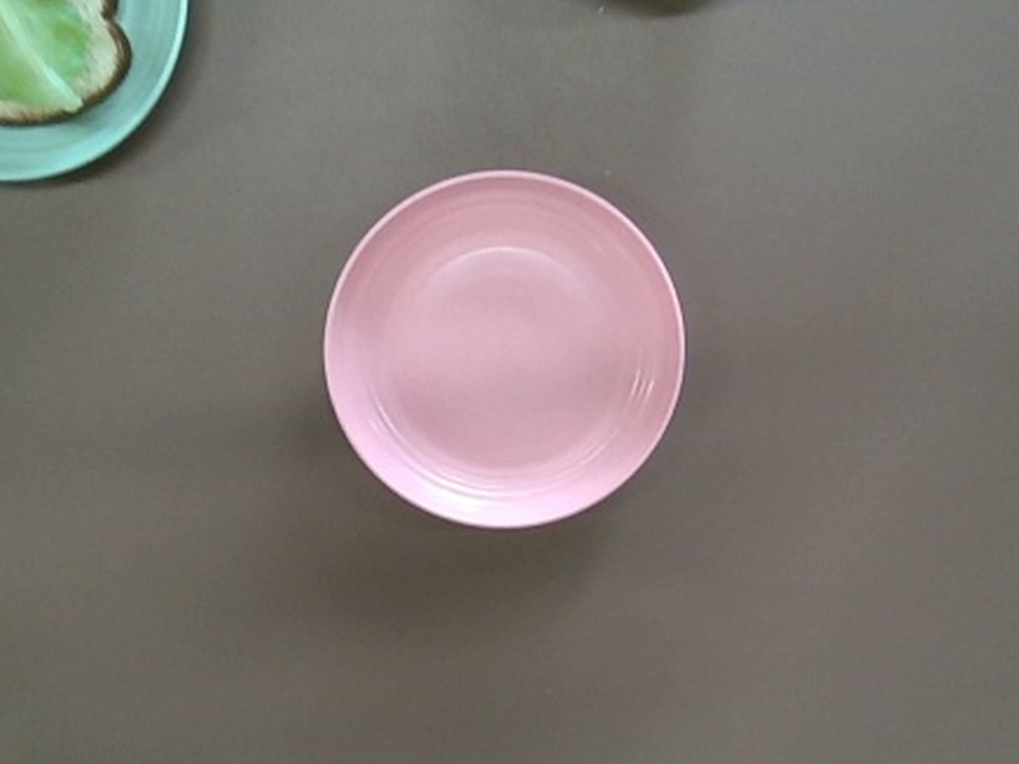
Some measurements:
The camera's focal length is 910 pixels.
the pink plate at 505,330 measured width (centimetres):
19.6
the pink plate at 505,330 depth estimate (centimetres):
51.5
